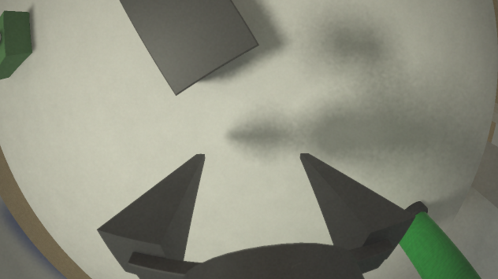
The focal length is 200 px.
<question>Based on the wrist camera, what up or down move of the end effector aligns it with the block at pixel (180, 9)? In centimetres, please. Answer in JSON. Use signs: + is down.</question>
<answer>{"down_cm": -9.3}</answer>
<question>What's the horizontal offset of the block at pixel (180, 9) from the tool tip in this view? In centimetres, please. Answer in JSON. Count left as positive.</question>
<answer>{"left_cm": 4.0}</answer>
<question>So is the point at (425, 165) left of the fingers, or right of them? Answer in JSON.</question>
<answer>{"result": "right"}</answer>
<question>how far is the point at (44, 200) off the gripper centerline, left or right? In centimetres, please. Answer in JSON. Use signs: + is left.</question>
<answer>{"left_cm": 36.7}</answer>
